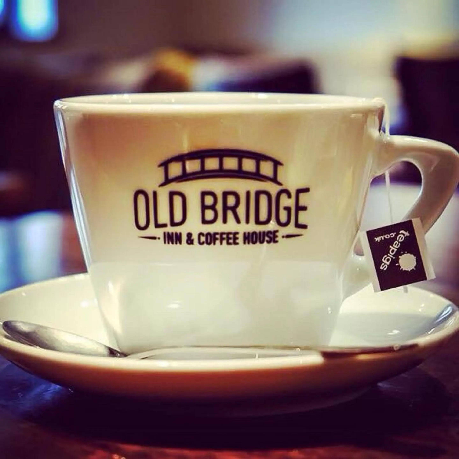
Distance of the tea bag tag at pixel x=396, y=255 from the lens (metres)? Around 0.358 metres
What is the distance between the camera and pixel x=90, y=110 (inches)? Around 12.8 inches
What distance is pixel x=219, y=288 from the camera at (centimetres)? Around 33.4 centimetres
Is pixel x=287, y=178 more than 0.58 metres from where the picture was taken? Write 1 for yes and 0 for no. 0
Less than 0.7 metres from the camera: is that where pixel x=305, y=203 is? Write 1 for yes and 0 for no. 1
